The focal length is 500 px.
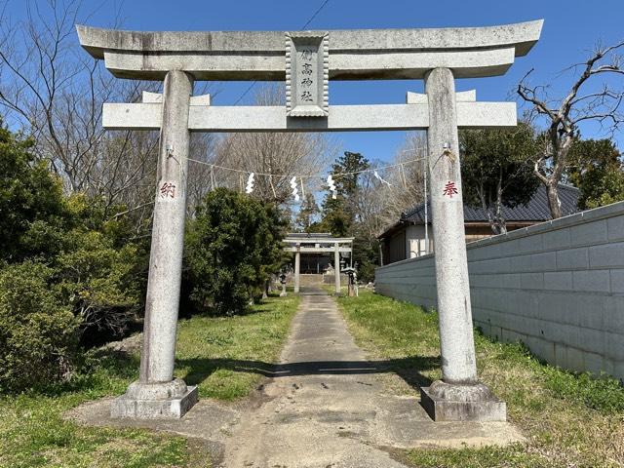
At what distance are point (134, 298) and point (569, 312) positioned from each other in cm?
798

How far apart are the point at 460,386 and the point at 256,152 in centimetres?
2073

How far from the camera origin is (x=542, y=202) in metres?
27.1

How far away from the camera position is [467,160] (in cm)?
1925

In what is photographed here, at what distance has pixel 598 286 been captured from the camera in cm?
609

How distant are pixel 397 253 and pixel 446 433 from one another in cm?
2578

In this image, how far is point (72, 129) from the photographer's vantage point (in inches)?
592

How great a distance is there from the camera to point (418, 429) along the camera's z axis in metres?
5.34

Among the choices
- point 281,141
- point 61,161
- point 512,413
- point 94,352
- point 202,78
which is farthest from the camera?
point 281,141

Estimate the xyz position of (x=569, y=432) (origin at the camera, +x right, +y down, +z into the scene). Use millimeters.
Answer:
(2414, 1857, 4715)

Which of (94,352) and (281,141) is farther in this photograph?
(281,141)

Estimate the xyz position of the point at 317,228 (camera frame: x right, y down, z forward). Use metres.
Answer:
(0.58, -0.58, 54.88)

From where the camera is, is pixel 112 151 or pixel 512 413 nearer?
pixel 512 413

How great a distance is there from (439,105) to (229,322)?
503 inches

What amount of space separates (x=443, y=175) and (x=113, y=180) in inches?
469

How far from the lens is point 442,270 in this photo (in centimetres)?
594

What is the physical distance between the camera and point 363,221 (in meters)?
51.8

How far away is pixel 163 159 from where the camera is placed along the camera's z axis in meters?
6.19

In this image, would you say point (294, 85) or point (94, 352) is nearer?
point (294, 85)

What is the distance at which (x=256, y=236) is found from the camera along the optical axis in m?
20.7

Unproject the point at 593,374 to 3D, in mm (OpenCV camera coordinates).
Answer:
(3410, 1708, 6105)

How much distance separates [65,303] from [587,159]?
1950 centimetres

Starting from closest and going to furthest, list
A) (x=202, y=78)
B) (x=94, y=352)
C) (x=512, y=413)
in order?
(x=512, y=413) → (x=202, y=78) → (x=94, y=352)
